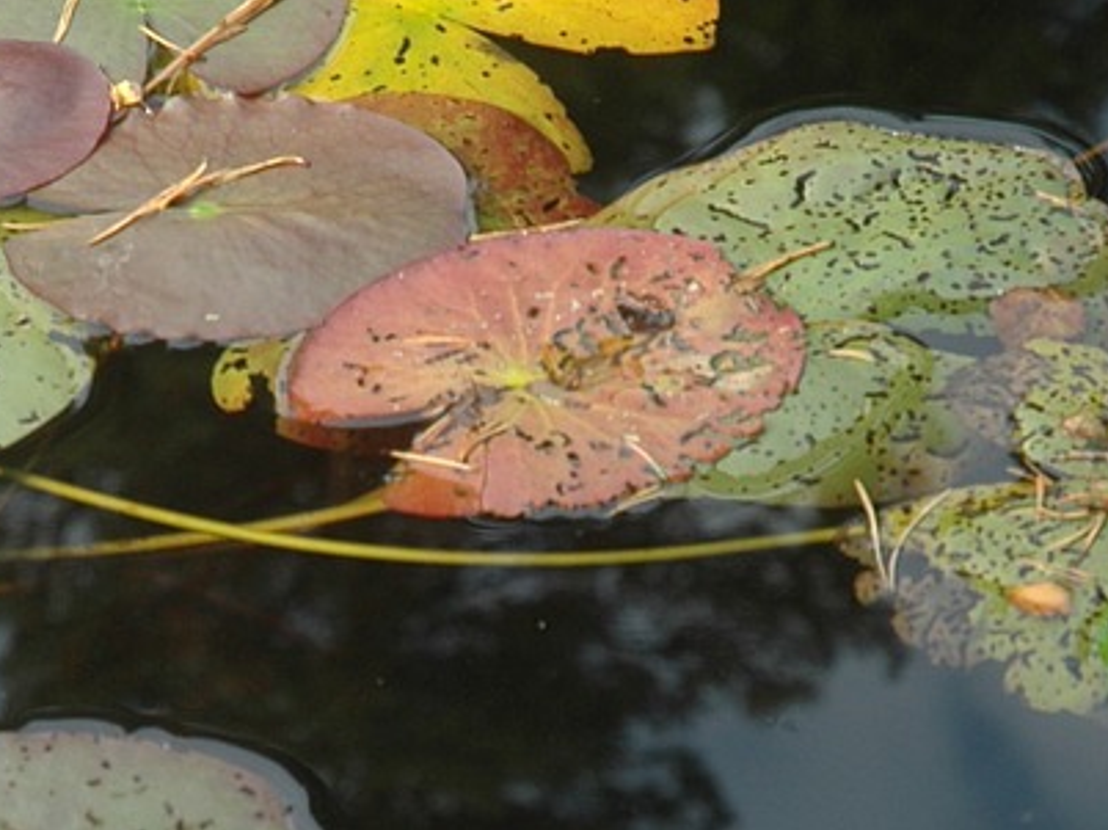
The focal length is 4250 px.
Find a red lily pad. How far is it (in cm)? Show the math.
Position in the image: (552, 370)
Edge pixels: (279, 392), (800, 351)
Span in pixels = √((800 − 279)² + (392 − 351)²) = 523 px
Actual span ≈ 14.7 cm
Depth = focal length × actual span ÷ span in pixels = 4250 × 14.7 ÷ 523 = 119.5 cm
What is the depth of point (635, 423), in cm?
117.7
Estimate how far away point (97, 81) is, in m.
1.26
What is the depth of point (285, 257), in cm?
121.5
